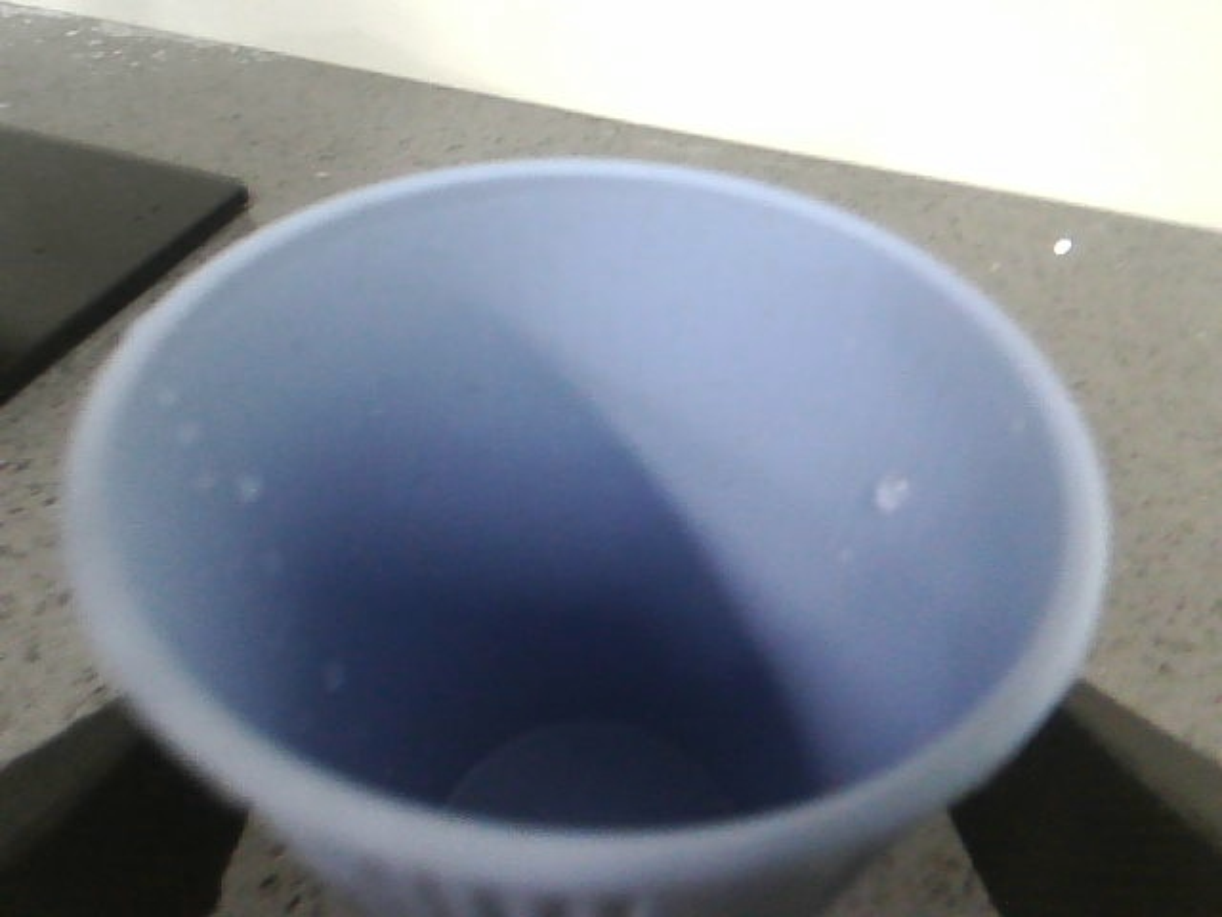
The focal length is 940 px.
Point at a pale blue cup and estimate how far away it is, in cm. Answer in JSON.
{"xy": [575, 518], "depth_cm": 13.4}
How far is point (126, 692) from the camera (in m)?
0.06
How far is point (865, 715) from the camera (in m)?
0.11
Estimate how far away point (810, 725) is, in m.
0.13
